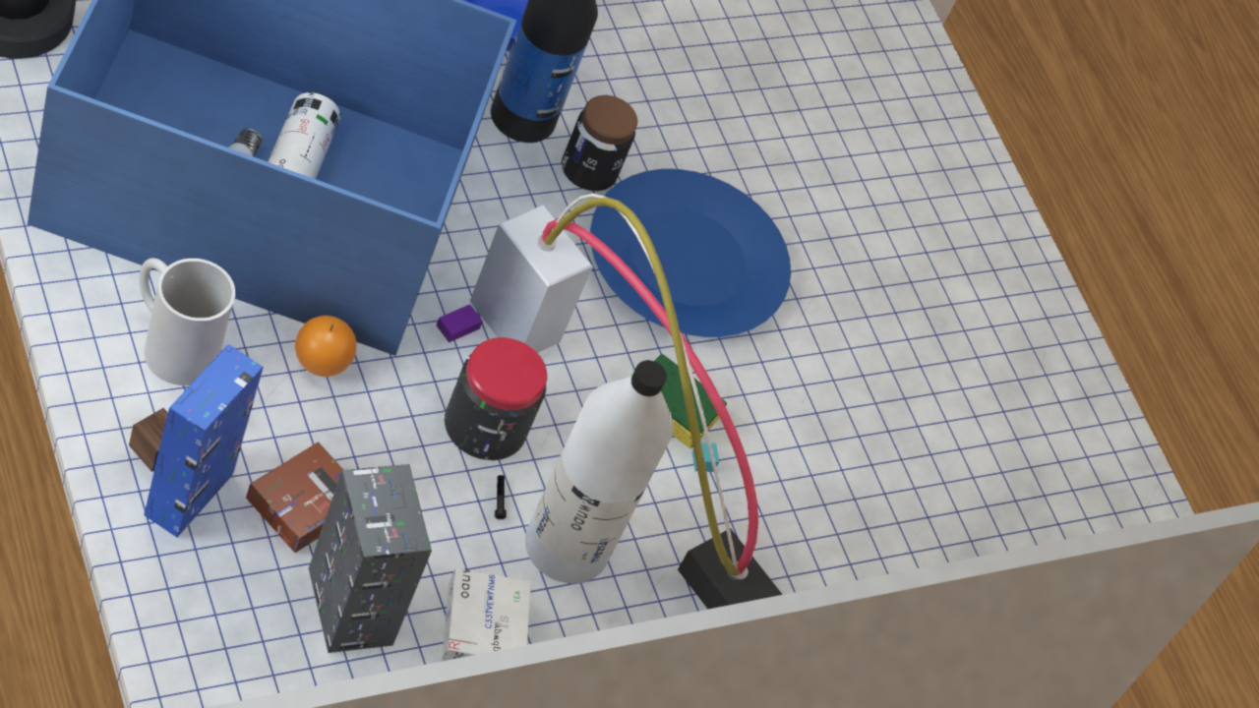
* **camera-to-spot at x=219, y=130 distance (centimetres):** 286
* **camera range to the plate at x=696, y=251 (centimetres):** 294
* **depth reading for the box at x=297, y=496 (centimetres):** 259
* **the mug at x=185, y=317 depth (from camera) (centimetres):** 257
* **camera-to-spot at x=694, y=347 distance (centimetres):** 287
